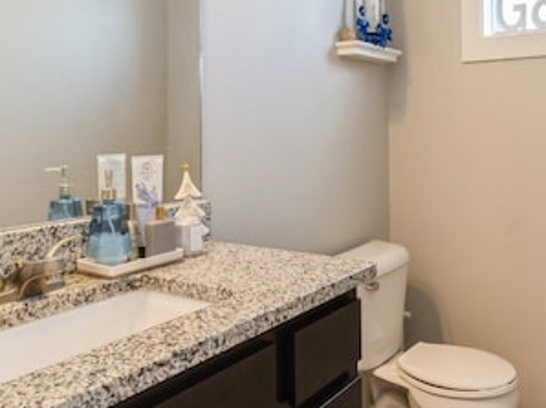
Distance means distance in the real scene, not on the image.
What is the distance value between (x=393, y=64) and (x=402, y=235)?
77 cm

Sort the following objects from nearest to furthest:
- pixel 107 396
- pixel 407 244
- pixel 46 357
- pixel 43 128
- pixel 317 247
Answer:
pixel 107 396
pixel 46 357
pixel 43 128
pixel 317 247
pixel 407 244

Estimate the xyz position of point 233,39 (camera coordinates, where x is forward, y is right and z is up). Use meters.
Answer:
(1.67, -0.11, 0.50)

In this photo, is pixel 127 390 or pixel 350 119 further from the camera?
pixel 350 119

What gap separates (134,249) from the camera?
53.2 inches

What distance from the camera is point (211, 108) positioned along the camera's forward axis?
1.63m

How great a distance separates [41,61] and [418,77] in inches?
62.0

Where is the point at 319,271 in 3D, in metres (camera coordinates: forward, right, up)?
(1.22, 0.11, -0.14)

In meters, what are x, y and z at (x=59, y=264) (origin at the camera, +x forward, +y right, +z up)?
(1.26, -0.44, -0.12)

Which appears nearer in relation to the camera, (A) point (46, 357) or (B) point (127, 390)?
(B) point (127, 390)

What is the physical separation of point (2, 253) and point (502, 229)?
69.1 inches

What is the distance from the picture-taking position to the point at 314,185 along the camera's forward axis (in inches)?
80.3

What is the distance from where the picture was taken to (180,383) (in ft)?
2.86

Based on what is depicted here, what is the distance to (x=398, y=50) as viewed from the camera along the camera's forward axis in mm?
2344

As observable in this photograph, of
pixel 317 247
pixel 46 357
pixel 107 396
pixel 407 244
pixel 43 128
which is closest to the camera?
pixel 107 396

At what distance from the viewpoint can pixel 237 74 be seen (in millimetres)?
1694

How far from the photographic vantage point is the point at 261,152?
71.0 inches

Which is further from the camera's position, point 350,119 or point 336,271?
point 350,119

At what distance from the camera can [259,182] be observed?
1.81m

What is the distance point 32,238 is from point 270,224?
30.6 inches

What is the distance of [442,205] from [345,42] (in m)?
0.82

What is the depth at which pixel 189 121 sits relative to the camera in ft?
5.18

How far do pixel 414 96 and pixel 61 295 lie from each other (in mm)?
1711
